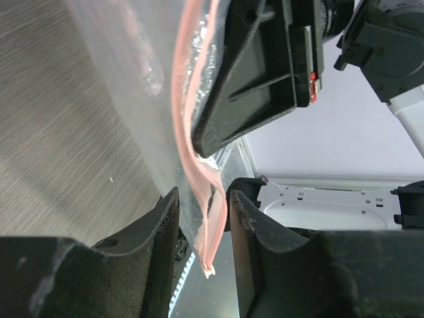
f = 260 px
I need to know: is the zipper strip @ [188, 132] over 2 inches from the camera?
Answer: Yes.
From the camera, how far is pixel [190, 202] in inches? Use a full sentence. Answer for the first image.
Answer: In camera coordinates, pixel [190, 202] has a depth of 6.3 inches.
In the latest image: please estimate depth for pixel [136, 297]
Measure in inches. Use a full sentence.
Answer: The distance between the lens and pixel [136, 297] is 2.4 inches.
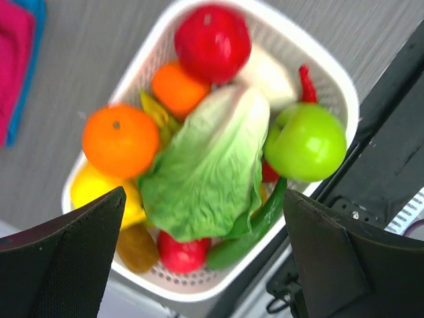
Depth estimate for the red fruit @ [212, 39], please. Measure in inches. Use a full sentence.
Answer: Looking through the camera, the red fruit @ [212, 39] is about 8.9 inches away.
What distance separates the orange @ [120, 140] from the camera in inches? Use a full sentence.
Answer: The z-distance from the camera to the orange @ [120, 140] is 9.4 inches.
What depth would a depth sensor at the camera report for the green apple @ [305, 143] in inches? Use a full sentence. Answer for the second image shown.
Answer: From the lens, the green apple @ [305, 143] is about 9.3 inches away.
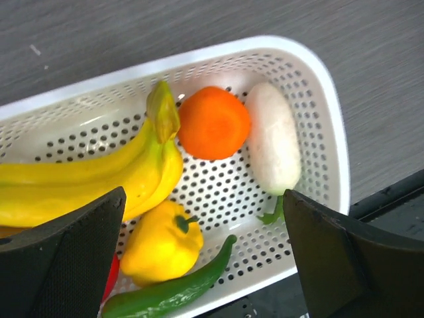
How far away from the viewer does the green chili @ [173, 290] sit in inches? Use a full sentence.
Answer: The green chili @ [173, 290] lies at roughly 10.2 inches from the camera.
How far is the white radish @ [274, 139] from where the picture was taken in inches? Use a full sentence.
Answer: Judging by eye, the white radish @ [274, 139] is 10.6 inches from the camera.
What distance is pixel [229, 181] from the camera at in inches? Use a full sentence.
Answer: Pixel [229, 181] appears at a camera distance of 12.9 inches.
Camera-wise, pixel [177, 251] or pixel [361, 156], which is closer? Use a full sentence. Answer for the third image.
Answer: In the comparison between pixel [177, 251] and pixel [361, 156], the closer to the camera is pixel [177, 251].
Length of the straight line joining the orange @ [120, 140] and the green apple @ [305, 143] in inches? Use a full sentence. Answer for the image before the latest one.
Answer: Taking depth into account, the orange @ [120, 140] and the green apple @ [305, 143] are 6.6 inches apart.
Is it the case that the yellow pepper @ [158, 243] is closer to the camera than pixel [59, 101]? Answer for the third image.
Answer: No.
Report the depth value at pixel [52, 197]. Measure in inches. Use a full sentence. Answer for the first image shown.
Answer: Along the camera's viewing axis, pixel [52, 197] is 11.0 inches out.
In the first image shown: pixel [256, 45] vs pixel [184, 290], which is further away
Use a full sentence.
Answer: Looking at pixel [256, 45] and pixel [184, 290], the one further back is pixel [184, 290].
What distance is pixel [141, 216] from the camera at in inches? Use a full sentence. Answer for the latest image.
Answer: The z-distance from the camera to pixel [141, 216] is 11.2 inches.
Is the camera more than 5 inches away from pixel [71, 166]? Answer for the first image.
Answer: Yes.
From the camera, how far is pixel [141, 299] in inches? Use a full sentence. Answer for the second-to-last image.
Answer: The distance between the lens and pixel [141, 299] is 18.6 inches.
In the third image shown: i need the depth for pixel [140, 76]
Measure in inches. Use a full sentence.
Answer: The camera depth at pixel [140, 76] is 7.9 inches.
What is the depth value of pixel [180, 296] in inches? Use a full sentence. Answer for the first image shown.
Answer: The estimated depth of pixel [180, 296] from the camera is 19.1 inches.
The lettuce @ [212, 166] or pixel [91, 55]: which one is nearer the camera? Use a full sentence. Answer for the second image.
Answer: Depth-wise, of the lettuce @ [212, 166] and pixel [91, 55], the nearer is the lettuce @ [212, 166].
